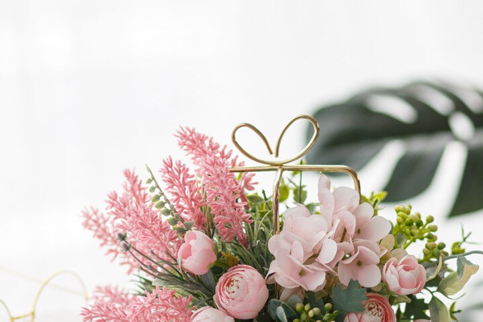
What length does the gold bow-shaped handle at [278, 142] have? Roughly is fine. About 2 in.
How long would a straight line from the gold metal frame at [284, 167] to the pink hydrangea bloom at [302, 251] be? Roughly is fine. About 3 in.
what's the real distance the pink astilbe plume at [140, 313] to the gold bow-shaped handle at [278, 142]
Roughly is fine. About 6 in.
